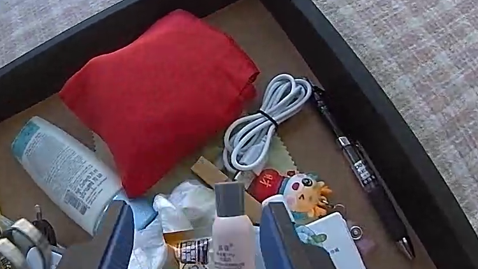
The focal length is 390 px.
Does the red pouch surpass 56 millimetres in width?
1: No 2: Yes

2

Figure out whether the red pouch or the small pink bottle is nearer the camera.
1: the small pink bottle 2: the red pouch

1

